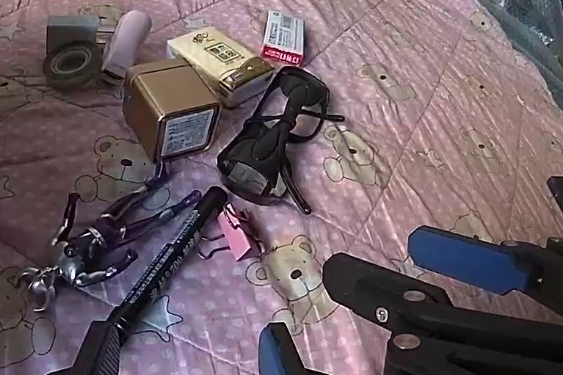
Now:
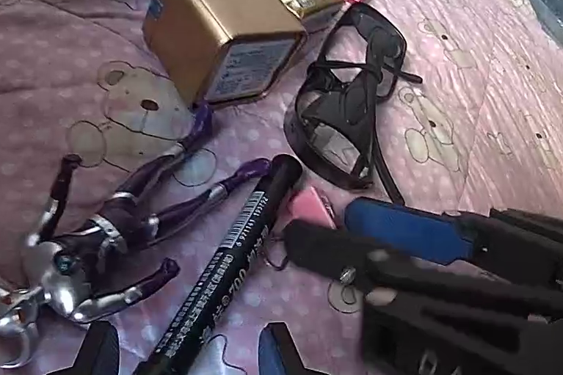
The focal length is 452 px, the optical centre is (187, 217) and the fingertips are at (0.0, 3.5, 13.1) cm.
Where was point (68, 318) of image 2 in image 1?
[72, 283]
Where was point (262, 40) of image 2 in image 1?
[188, 114]
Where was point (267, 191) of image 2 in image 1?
[200, 210]
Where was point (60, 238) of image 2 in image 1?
[69, 240]
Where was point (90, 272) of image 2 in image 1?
[84, 257]
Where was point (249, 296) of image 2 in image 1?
[185, 273]
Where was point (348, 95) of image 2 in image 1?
[260, 140]
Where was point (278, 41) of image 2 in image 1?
[201, 112]
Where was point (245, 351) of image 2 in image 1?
[181, 305]
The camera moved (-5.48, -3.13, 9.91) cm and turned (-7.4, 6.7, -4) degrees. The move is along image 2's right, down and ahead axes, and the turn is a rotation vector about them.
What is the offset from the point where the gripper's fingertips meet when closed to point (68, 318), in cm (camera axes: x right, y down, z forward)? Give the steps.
In image 1: (72, 283)
Lens distortion: small
With the camera's turn undone = (72, 283) rotated by (7.4, -6.7, 4) degrees = (13, 215)
Shift in y = 215 - 318 = -103 px
Pixels from centre = 215 - 217 = -2 px
Depth = (focal length * move down - pixels from centre * move ahead) / shift = (452 * (-3.13) - (-2) * 9.91) / (-103) = (-1414.76 - (-19.82)) / (-103) = -1394.94 / (-103) = 13.5 cm
Right of the camera ≈ -3.7 cm
Down from the camera ≈ 3.1 cm
Offset = (right, down, depth) - fingertips = (-3.7, 3.1, 13.5) - (0.0, 3.5, 13.1) = (-3.7, -0.4, 0.4) cm
Would closing now pinch that exact spot? maybe
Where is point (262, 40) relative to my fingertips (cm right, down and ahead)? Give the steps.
In image 1: (188, 114)
Lens distortion: large, but it mostly cancels out here
With the camera's turn undone = (188, 114) rotated by (7.4, -6.7, 4) degrees = (144, 48)
Shift in x = 144 - 262 = -118 px
Pixels from centre = 144 - 187 = -43 px
Depth = (focal length * move right - pixels from centre * move ahead) / shift = (452 * (-5.48) - (-43) * 9.91) / (-118) = (-2476.96 - (-426.13)) / (-118) = -2050.83 / (-118) = 17.4 cm
Right of the camera ≈ 3.1 cm
Down from the camera ≈ -7.3 cm
Offset = (right, down, depth) - fingertips = (3.1, -7.3, 17.4) - (0.0, 3.5, 13.1) = (3.1, -10.8, 4.3) cm
Would closing now pinch that exact spot? no
